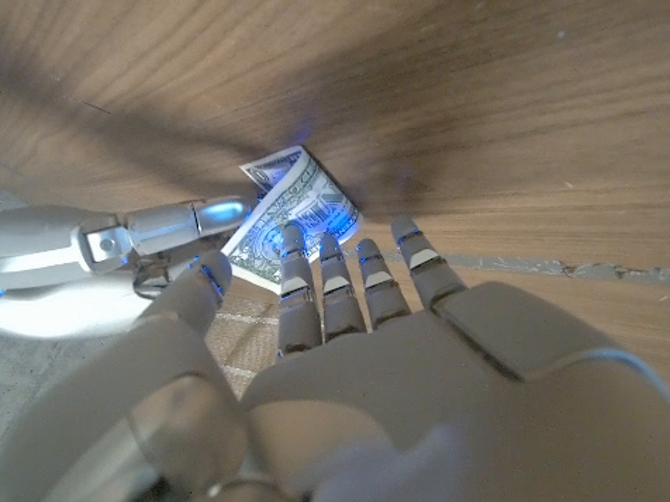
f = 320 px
[request] How far does the dollar bill at pixel (299, 213) lie from the point of view of this shot, in millimetres? No need to be exact.
[reply] 181 mm
[request] How far would I have to move to get from the dollar bill at pixel (299, 213) to the spot at pixel (453, 127) in a straight line, in millimetres? No need to be exact.
[reply] 89 mm
[request] Guess how far the spot at pixel (97, 121) is from the lens. [millimetres] No need to be exact.
[reply] 240 mm
[request] If you measured from the camera, how much farther would the spot at pixel (0, 404) be than the spot at pixel (453, 127), in millimetres? No need to be exact.
[reply] 443 mm
[request] Is the distance from the camera to the spot at pixel (438, 242) smaller than the distance from the camera to the spot at pixel (265, 324)?
[reply] yes
[request] distance from the spot at pixel (438, 242) to the spot at pixel (265, 324), in millimetres? No need to be exact.
[reply] 544 mm
[request] What depth does the camera see the spot at pixel (290, 184) at, in millimetres? No need to be exact.
[reply] 174 mm
